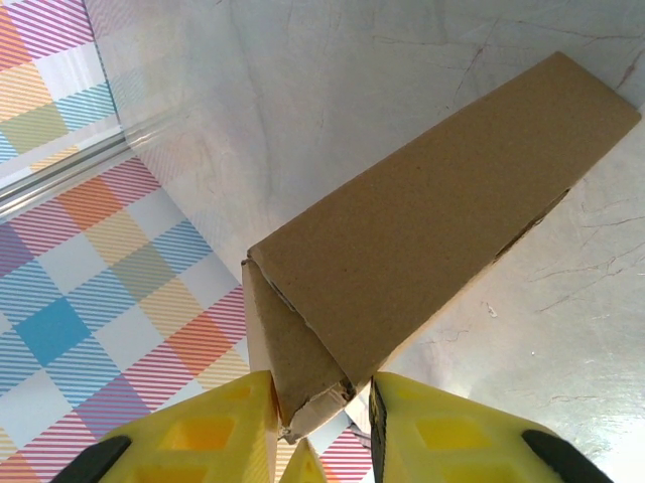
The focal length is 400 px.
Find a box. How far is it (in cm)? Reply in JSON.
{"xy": [344, 284], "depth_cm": 9.3}
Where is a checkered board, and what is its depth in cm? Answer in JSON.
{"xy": [122, 309], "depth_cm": 71.9}
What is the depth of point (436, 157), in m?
0.113
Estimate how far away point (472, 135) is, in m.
0.117
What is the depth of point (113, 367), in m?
0.685
